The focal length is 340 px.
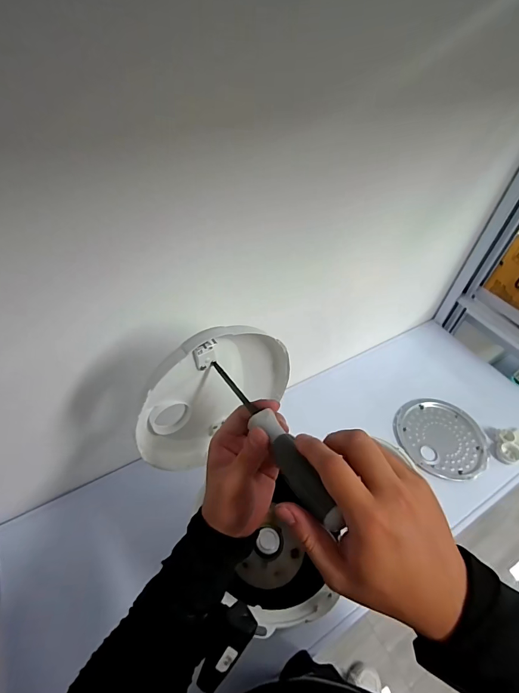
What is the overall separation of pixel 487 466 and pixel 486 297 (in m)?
0.473

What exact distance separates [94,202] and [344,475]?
24.11 inches

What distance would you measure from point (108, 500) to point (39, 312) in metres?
0.350

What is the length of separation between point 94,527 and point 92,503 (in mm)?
40

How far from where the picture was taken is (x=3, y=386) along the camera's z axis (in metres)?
0.533

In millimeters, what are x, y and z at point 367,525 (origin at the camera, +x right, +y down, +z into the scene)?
(70, 115, 221)

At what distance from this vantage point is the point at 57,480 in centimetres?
60.6

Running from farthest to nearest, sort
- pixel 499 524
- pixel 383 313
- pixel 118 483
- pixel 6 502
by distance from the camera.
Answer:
pixel 499 524 → pixel 383 313 → pixel 118 483 → pixel 6 502

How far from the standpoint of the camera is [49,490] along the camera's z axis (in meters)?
0.603

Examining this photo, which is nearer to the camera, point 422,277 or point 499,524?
point 422,277

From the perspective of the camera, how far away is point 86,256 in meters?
0.613

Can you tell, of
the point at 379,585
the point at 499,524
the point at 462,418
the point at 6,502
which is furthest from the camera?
the point at 499,524

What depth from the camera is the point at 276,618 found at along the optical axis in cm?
37.8

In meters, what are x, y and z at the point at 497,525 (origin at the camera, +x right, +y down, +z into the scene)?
(1.195, 0.898, 1.734)

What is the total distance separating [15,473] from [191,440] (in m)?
0.330

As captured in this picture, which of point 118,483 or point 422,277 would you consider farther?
point 422,277

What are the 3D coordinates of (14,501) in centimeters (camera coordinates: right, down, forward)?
(-40.3, 25.4, 56.7)

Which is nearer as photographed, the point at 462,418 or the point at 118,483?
the point at 118,483

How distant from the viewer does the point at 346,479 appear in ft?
0.773

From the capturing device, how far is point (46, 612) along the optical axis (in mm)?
515

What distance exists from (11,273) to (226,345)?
37.1 cm

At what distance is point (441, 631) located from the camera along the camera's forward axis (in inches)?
8.81

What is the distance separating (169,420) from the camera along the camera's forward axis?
417 mm
